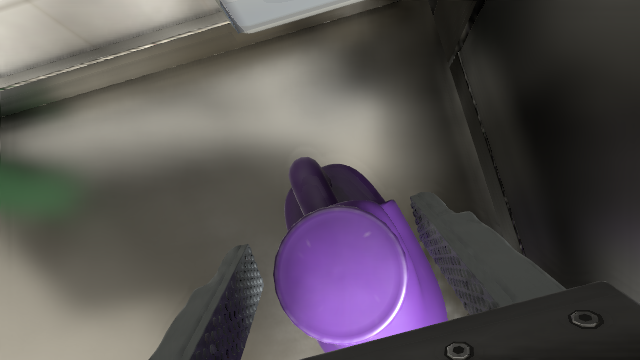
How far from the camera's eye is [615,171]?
0.24 meters

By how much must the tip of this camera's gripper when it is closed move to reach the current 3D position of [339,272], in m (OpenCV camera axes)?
(0.001, 0.008, -0.029)

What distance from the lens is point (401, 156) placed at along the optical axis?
0.45 meters

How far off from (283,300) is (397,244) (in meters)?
0.05

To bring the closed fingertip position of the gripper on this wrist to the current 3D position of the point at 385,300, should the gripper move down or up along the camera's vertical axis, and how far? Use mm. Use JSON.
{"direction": "down", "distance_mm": 18}

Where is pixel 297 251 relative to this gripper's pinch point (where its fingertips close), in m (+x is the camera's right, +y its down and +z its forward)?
(-0.017, 0.000, -0.026)

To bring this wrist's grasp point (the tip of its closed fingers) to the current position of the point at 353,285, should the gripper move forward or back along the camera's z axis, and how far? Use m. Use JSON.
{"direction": "back", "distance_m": 0.031}

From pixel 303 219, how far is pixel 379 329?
0.05 metres

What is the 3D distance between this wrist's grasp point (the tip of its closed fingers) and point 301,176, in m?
0.07

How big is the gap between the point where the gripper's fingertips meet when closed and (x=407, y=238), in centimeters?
6.8

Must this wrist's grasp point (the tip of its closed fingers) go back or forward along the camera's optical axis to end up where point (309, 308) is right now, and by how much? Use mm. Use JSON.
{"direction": "back", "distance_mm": 30}

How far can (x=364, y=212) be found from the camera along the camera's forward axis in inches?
6.16

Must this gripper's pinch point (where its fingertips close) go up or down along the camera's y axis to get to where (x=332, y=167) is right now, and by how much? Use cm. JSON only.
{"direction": "up", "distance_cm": 4.2}

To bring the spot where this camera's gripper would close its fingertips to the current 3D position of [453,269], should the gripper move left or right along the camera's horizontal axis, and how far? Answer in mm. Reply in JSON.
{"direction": "right", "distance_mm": 37}

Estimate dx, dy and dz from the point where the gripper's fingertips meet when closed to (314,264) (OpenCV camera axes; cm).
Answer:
(-0.9, 0.5, -2.7)

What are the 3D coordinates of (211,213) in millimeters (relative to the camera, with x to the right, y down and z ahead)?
(-135, 42, 464)

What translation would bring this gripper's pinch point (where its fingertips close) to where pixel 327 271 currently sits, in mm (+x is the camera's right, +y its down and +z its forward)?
(-4, 8, -28)

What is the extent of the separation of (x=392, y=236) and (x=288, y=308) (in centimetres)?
5.2

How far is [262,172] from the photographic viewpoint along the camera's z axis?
46.4 centimetres

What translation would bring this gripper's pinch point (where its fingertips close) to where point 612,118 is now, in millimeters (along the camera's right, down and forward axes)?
(172, -68, 45)
